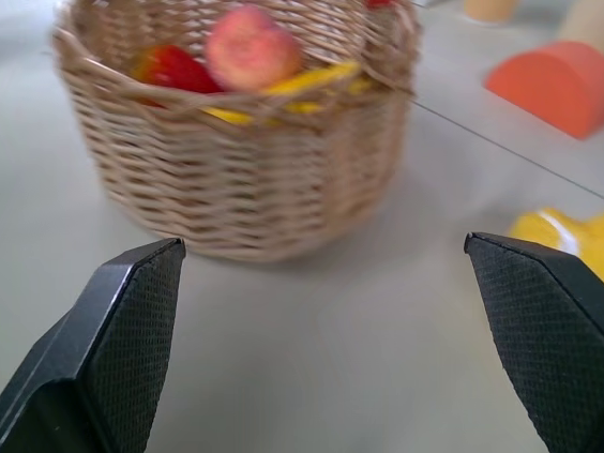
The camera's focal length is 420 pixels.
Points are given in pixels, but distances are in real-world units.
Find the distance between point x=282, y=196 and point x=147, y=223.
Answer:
about 8.4 centimetres
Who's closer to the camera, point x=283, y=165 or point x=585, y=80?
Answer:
point x=283, y=165
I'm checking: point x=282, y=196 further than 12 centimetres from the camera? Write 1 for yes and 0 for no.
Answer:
1
